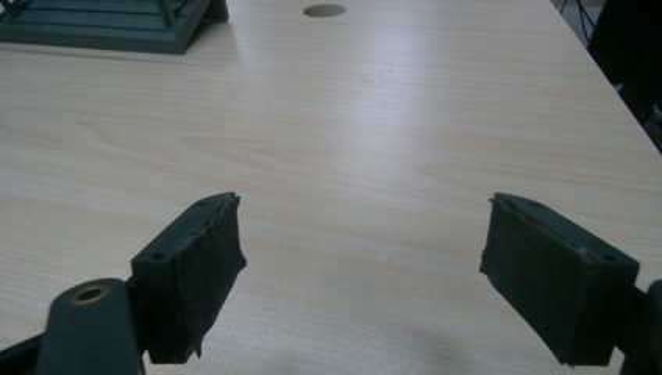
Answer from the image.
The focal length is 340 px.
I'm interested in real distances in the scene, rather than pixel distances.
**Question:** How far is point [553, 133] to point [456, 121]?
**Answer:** Close to 0.06 metres.

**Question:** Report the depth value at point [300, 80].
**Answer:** 0.26 metres or so.

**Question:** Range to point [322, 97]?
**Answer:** I'd estimate 0.25 metres.

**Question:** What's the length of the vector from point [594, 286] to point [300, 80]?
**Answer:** Estimated: 0.24 metres.

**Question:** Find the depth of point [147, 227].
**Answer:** Depth: 0.17 metres.

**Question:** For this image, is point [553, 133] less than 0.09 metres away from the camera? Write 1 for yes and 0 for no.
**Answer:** 0

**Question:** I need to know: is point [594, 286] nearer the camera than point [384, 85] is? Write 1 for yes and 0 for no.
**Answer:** 1

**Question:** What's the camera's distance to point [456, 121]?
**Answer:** Around 0.22 metres.

